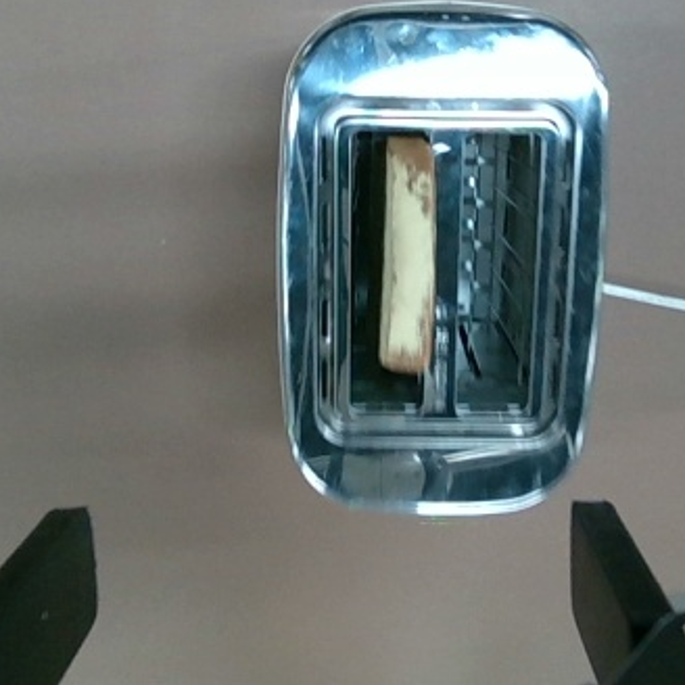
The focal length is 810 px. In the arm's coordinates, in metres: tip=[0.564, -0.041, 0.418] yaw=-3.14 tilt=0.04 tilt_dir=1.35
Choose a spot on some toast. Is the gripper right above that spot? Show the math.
Toast: at (412, 255)
Spot straight below the gripper: (371, 220)
Offset right in the image ~ 0.022 m
Offset up in the image ~ 0.014 m, after correcting for the viewing angle (in raw pixels, the point is below the landing spot)
Image right, in the arm's axes = (cos(yaw), sin(yaw)) = (cos(-3.14), sin(-3.14)) = (-1.000, -0.002)
Image up, in the arm's axes = (-sin(yaw), cos(yaw)) = (0.002, -1.000)
Move = offset right * image right + offset up * image up = 0.022 * (-1.000, -0.002) + 0.014 * (0.002, -1.000) = (-0.022, -0.014) m
Target = tip + move = (0.564, -0.041) + (-0.022, -0.014) = (0.542, -0.055) m
Distance to move = sqrt((-0.022)**2 + (-0.014)**2) = 0.026 m
Lined up (within 0.02 m)? 0.026 >= 0.02, so no
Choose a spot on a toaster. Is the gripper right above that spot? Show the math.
Toaster: at (441, 285)
Spot straight below the gripper: (371, 220)
Offset right in the image ~ 0.037 m
Offset up in the image ~ -0.005 m
Image right, in the arm's axes = (cos(yaw), sin(yaw)) = (cos(-3.14), sin(-3.14)) = (-1.000, -0.002)
Image up, in the arm's axes = (-sin(yaw), cos(yaw)) = (0.002, -1.000)
Move = offset right * image right + offset up * image up = 0.037 * (-1.000, -0.002) + (-0.005) * (0.002, -1.000) = (-0.037, 0.005) m
Target = tip + move = (0.564, -0.041) + (-0.037, 0.005) = (0.527, -0.036) m
Distance to move = sqrt((-0.037)**2 + 0.005**2) = 0.037 m
Lined up (within 0.02 m)? 0.037 >= 0.02, so no
